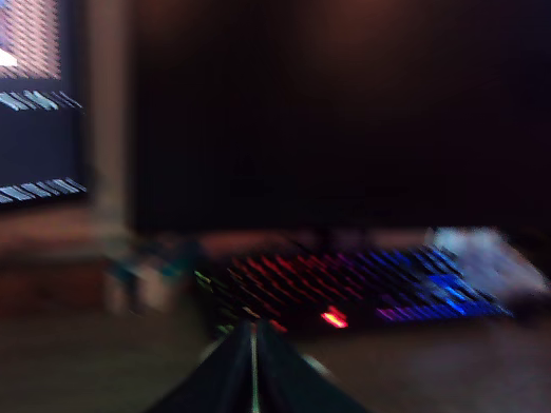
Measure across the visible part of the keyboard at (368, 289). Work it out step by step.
Actual span ≈ 33.7 cm
Edges: (200, 295), (470, 286)
Span in the image = √((470 − 200)² + (295 − 286)²) = 270 px
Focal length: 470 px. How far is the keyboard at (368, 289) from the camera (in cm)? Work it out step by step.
Depth = focal length × actual span ÷ span in the image = 470 × 33.7 ÷ 270 = 58.7 cm
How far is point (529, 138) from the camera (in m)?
0.567
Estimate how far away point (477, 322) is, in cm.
58.1
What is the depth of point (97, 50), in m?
0.498
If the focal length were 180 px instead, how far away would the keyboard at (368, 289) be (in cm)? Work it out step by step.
Depth = focal length × actual span ÷ span in the image = 180 × 33.7 ÷ 270 = 22.5 cm
